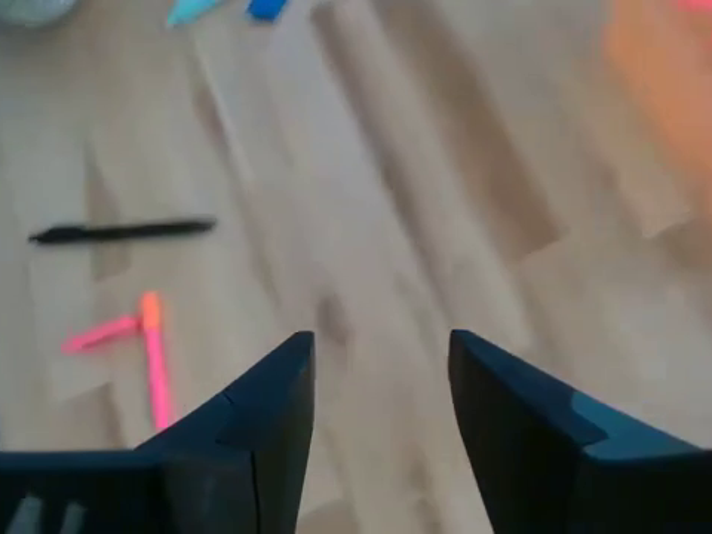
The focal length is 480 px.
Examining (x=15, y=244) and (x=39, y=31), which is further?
(x=39, y=31)

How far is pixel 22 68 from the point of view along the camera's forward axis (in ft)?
1.287

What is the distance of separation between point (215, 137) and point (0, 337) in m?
0.214

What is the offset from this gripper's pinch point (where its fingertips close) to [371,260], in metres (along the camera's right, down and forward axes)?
(0.002, -0.023, 0.202)

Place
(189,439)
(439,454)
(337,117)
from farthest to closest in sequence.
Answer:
1. (337,117)
2. (439,454)
3. (189,439)

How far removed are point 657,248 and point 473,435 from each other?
253mm

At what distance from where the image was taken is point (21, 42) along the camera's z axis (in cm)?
39.9

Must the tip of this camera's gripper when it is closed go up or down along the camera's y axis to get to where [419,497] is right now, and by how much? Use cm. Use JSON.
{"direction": "down", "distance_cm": 11.4}

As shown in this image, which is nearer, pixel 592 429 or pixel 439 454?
pixel 592 429

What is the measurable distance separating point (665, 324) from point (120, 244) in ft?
1.166

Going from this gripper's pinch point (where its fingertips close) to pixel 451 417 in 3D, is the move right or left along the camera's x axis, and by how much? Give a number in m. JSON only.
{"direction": "right", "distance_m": 0.048}

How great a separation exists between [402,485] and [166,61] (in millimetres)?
349

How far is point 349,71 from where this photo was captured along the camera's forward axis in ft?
1.129

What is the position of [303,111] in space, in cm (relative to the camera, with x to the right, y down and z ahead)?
(-3.8, -11.1, 34.2)

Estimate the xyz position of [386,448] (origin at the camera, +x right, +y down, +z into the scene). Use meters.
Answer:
(0.018, 0.108, 0.284)

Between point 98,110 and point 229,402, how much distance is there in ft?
1.248

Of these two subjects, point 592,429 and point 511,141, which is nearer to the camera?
point 592,429

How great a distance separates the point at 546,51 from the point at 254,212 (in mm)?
226

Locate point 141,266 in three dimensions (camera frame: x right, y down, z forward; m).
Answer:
(-0.151, -0.001, 0.335)

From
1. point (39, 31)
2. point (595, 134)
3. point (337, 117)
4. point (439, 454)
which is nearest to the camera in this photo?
point (439, 454)

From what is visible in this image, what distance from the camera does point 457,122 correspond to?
0.323 meters

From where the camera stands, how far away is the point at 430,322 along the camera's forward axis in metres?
0.297

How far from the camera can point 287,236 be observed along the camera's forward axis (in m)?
0.323

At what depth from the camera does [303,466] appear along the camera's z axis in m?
0.087

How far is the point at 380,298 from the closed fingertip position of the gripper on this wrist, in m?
0.196

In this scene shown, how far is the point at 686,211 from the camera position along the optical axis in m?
0.289

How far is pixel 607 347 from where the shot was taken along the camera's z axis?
27.9 cm
